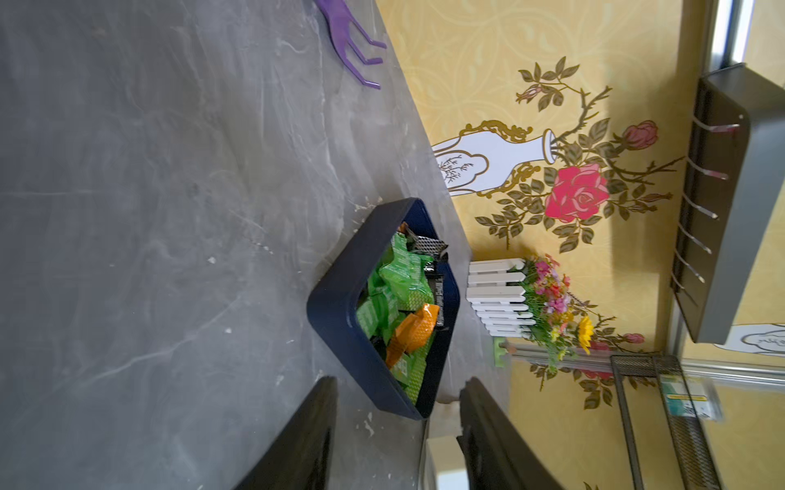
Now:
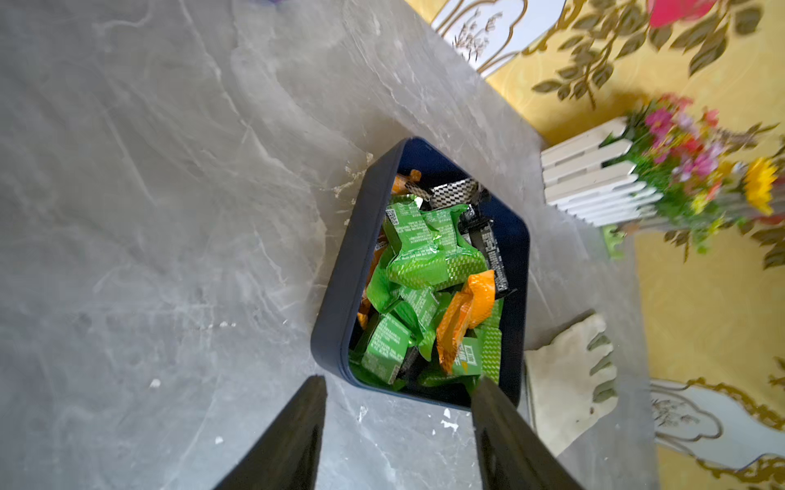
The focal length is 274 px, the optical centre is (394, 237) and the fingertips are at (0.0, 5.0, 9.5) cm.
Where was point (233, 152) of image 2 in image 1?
[313, 147]
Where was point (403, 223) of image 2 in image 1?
[396, 247]
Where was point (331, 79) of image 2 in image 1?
[375, 142]
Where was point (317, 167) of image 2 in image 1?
[351, 186]
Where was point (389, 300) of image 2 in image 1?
[374, 291]
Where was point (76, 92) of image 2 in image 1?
[254, 63]
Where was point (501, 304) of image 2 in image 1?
[431, 340]
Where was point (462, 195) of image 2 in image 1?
[434, 248]
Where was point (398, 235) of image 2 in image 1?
[393, 252]
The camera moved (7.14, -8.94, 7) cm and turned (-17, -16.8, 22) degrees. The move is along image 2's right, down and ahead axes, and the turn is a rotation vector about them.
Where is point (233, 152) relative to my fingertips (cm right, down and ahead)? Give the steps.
In image 1: (313, 147)
Lens distortion: small
Without the rotation = (313, 147) rotated by (17, 16.8, -22) degrees = (344, 82)
Parallax in x = 344 - 233 = 111 px
Pixels from centre = 344 - 394 = -50 px
Depth = (focal length * move right - pixels from centre * move ahead) / parallax = (274 * 7.14 - (-50) * 7) / 111 = (1956.36 - (-350)) / 111 = 2306.36 / 111 = 20.8 cm
Right of the camera ≈ -12.3 cm
Down from the camera ≈ -6.1 cm
From the fingertips = (right, down, depth) - fingertips = (-12.3, -6.1, 20.8) - (0.0, 5.0, 9.5) = (-12.3, -11.1, 11.3) cm
Would the fingertips close on that exact spot? no
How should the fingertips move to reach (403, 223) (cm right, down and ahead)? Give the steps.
In image 1: (396, 247)
Lens distortion: small
Without the rotation = (396, 247) rotated by (17, 16.8, -22) degrees = (466, 146)
Parallax in y = 146 - 223 = -77 px
Pixels from centre = 146 - 237 = -91 px
Depth = (focal length * move down - pixels from centre * move ahead) / parallax = (274 * (-8.94) - (-91) * 7) / (-77) = (-2449.56 - (-637)) / (-77) = -1812.56 / (-77) = 23.5 cm
Right of the camera = (x - centre x) * depth / focal length = (403 - 394) * 23.5 / 274 = 0.8 cm
Down from the camera = (y - centre y) * depth / focal length = (223 - 237) * 23.5 / 274 = -1.2 cm
From the fingertips = (right, down, depth) - fingertips = (0.8, -1.2, 23.5) - (0.0, 5.0, 9.5) = (0.8, -6.2, 14.0) cm
Would the fingertips close on that exact spot? no
